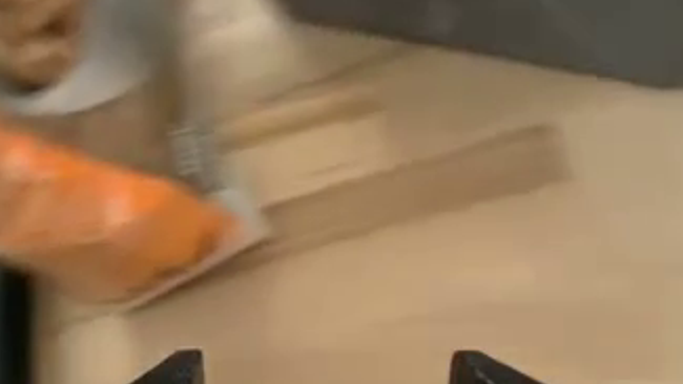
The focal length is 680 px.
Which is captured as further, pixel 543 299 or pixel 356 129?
pixel 356 129

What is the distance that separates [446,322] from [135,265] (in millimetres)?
98

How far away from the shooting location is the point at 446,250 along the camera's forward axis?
8.92 inches

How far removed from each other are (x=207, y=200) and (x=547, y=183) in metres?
0.109

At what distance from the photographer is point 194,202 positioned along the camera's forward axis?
19.9 cm

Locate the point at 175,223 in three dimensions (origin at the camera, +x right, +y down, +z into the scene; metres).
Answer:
(-0.048, 0.009, 0.193)

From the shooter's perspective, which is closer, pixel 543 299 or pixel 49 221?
pixel 49 221

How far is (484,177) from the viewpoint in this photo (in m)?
0.235

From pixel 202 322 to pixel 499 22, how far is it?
141mm

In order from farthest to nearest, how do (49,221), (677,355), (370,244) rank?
1. (370,244)
2. (677,355)
3. (49,221)

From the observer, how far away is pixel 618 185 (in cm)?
22.4

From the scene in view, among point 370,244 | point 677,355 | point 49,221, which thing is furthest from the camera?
point 370,244

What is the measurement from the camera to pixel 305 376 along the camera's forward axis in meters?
0.218

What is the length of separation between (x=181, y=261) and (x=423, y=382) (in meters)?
0.083

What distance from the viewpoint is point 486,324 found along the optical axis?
21.3cm

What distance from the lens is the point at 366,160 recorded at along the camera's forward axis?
0.812 feet

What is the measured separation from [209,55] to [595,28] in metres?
0.147

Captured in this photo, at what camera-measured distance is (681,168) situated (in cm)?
22.1

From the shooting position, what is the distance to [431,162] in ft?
0.793

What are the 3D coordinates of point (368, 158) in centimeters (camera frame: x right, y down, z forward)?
(0.9, -1.1, 24.8)

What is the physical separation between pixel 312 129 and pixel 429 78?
4.6cm

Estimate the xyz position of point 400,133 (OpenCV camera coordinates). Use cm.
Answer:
(2.0, -2.0, 24.9)
